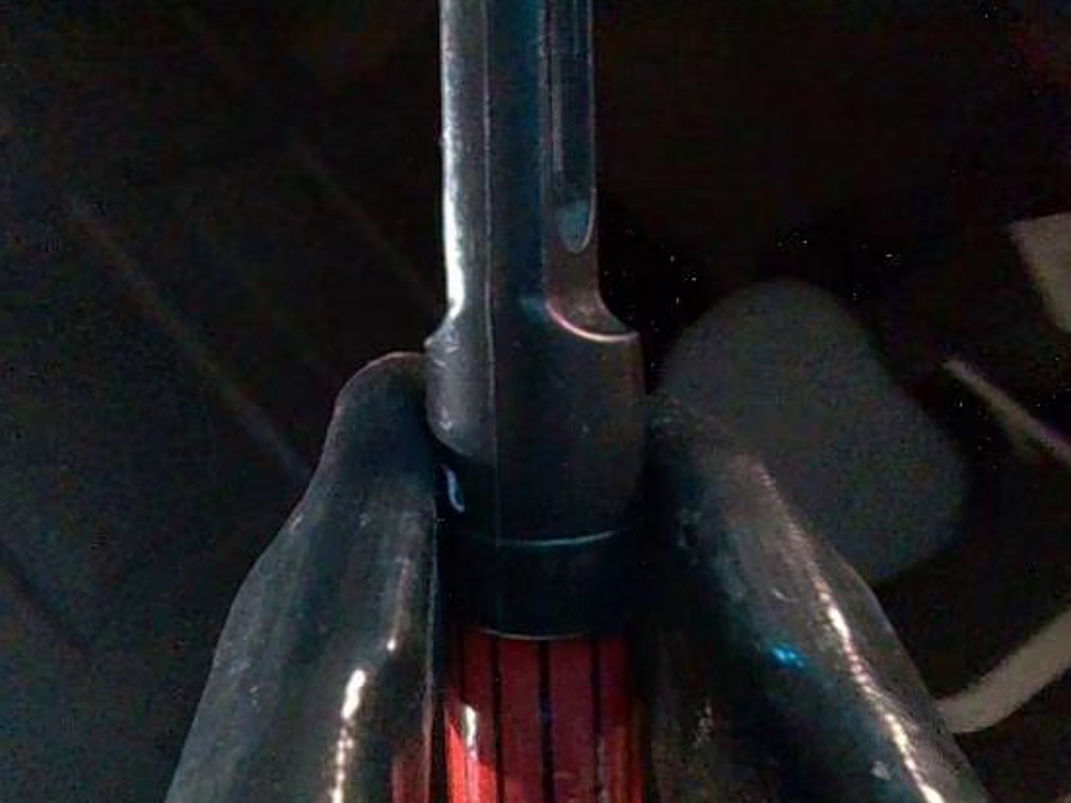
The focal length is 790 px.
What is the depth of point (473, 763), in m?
0.084
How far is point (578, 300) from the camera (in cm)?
7.2
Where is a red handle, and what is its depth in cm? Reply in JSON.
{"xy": [545, 765], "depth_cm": 7.9}
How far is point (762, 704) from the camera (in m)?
0.060
